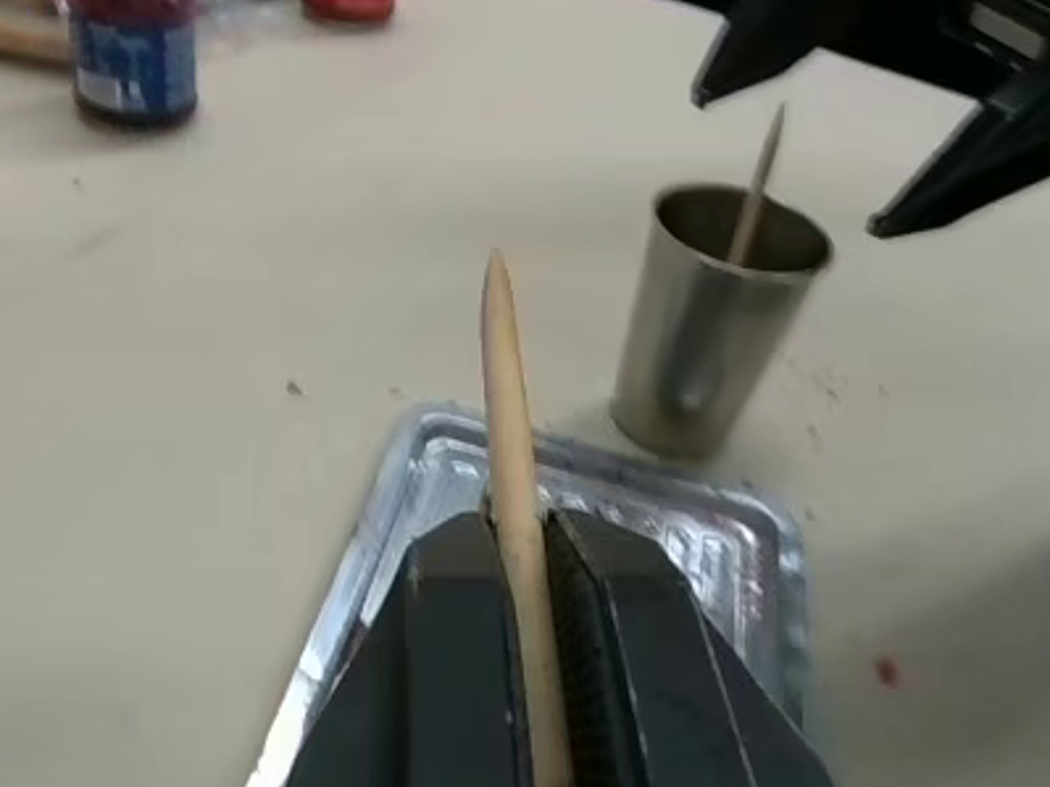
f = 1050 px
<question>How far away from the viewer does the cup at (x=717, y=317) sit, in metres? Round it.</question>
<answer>It's about 0.35 m away.</answer>
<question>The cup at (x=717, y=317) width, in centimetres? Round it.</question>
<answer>Probably around 5 cm.</answer>
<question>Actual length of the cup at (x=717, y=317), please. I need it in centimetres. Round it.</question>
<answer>It measures roughly 10 cm.</answer>
